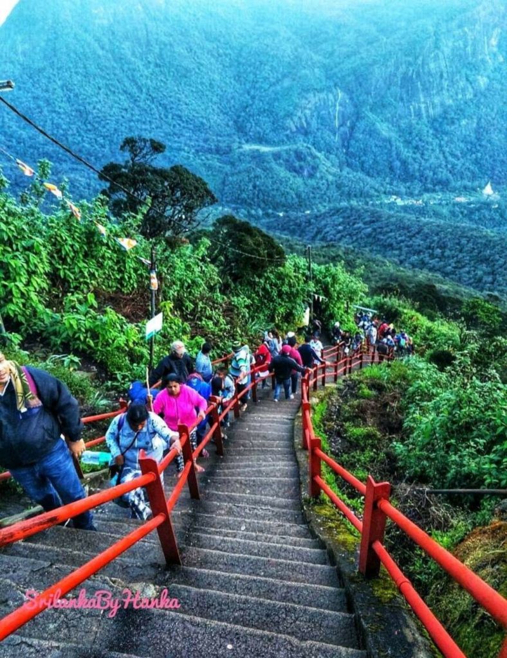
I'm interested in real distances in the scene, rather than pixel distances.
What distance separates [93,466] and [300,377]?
235 inches

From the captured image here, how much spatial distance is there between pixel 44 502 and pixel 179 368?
9.95 ft

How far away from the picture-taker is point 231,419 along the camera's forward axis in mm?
7852

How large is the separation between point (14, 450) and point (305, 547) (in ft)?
7.53

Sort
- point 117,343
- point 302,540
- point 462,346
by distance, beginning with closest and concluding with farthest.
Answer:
1. point 302,540
2. point 117,343
3. point 462,346

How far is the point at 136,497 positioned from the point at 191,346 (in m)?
7.03

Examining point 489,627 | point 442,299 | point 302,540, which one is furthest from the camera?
point 442,299

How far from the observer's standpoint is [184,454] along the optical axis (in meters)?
3.50

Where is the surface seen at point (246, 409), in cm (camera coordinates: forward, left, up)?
(872, 15, -175)

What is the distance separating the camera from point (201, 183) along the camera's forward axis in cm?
1988

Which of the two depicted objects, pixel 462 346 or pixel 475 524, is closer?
pixel 475 524

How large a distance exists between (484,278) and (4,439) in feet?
227

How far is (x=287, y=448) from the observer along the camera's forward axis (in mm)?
6199

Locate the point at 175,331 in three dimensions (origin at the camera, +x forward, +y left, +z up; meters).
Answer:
(10.18, 1.97, -0.06)

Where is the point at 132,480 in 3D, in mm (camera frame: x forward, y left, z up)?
(2178, 658, -826)

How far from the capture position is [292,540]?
3.34 metres

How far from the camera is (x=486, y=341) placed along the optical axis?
411 inches

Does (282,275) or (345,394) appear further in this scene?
(282,275)

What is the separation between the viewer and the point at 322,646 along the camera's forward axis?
73.2 inches

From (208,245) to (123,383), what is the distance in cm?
722

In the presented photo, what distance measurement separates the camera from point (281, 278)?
17.2 metres

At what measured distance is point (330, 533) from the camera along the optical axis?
11.0 feet
